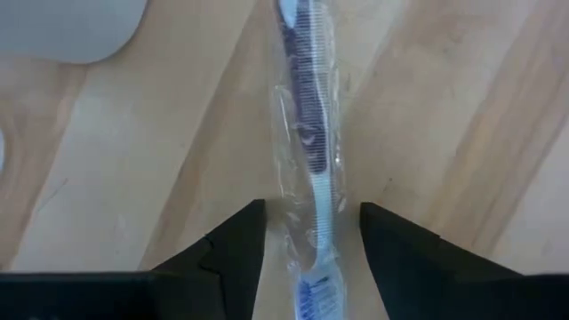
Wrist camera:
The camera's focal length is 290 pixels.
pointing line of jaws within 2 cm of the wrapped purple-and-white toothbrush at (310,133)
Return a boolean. False
